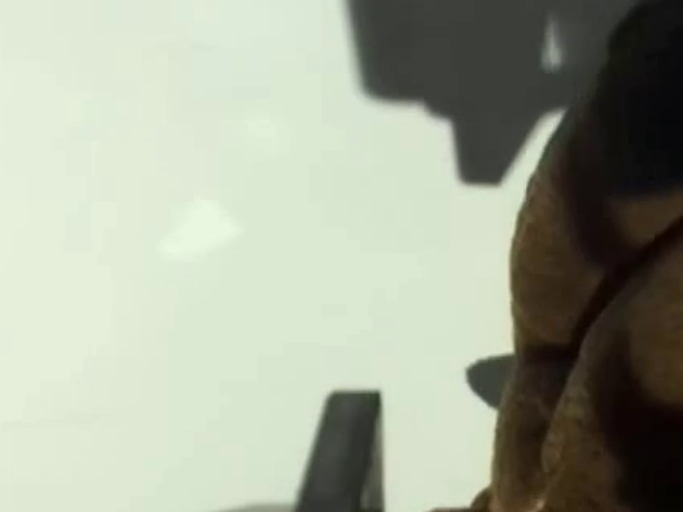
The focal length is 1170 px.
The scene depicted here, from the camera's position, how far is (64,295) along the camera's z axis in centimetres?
25.2

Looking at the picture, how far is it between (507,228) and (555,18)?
0.046 metres

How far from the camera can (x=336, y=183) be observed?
22.1 cm

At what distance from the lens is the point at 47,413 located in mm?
279

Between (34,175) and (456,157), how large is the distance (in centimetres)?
8.1

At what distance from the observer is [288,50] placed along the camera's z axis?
0.204 meters

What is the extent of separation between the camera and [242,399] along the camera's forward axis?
0.872 ft

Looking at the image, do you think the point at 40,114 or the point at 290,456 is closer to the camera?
the point at 40,114

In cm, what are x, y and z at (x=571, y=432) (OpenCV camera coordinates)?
(3.6, 2.8, 18.2)

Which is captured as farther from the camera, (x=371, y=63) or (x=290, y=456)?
(x=290, y=456)

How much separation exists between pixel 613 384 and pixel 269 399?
0.105 metres

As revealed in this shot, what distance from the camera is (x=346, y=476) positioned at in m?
0.132

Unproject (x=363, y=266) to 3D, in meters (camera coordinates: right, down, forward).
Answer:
(0.005, 0.002, 0.234)

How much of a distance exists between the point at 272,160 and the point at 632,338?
0.078 metres

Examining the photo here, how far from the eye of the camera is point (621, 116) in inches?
6.82

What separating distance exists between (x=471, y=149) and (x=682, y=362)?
0.194 ft

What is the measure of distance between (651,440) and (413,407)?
0.088 meters

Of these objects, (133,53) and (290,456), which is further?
(290,456)

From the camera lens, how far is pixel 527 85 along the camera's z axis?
0.200 meters

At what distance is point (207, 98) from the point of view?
0.700ft

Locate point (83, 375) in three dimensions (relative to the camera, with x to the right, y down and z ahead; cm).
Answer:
(-5.6, 2.6, 26.8)
